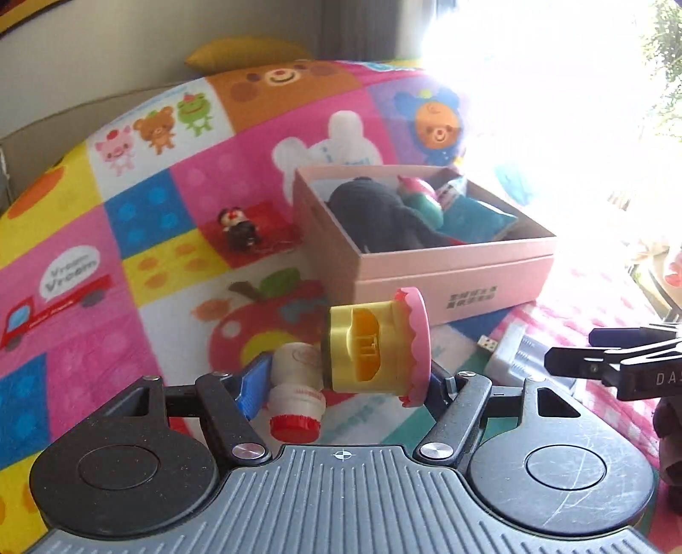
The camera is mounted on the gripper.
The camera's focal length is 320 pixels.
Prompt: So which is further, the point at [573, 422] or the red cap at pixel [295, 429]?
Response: red cap at pixel [295, 429]

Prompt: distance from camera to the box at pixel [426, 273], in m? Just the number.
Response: 0.201

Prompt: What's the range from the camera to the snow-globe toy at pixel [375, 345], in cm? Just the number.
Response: 11.8

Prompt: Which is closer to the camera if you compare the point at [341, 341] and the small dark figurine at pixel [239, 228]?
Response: point at [341, 341]

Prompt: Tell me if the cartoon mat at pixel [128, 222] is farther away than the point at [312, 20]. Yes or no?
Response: No

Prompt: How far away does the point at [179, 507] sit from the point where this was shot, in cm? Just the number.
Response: 4.0

